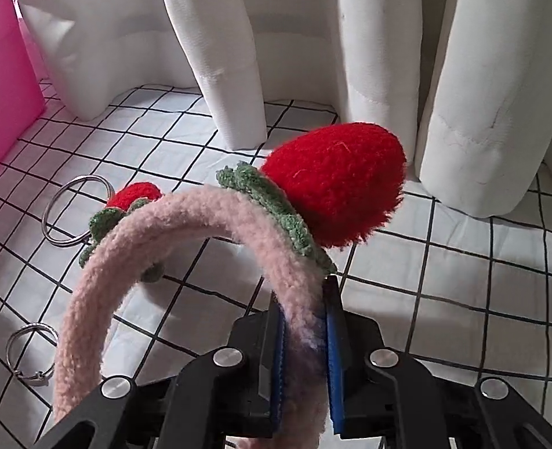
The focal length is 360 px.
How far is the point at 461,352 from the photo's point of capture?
0.176 m

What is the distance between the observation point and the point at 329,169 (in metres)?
0.130

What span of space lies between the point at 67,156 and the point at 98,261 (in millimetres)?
241

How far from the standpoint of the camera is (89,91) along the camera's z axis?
32.4cm

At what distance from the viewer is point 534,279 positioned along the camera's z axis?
19.4cm

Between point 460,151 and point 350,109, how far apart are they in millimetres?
87

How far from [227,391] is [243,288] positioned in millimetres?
143

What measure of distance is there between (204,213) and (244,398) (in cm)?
6.9

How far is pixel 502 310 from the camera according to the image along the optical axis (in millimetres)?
186

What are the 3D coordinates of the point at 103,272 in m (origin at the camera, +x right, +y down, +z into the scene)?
(-0.068, 0.019, 0.129)

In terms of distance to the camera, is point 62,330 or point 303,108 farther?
point 303,108

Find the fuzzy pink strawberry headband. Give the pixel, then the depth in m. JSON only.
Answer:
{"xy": [185, 228], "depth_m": 0.129}

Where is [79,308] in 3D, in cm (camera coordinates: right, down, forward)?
(-7.8, 3.4, 12.4)

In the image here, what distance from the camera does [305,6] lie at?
0.806 feet

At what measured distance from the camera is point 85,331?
0.396 ft

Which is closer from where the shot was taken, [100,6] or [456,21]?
[456,21]

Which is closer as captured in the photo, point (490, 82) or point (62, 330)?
point (62, 330)

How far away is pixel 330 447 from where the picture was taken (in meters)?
0.156
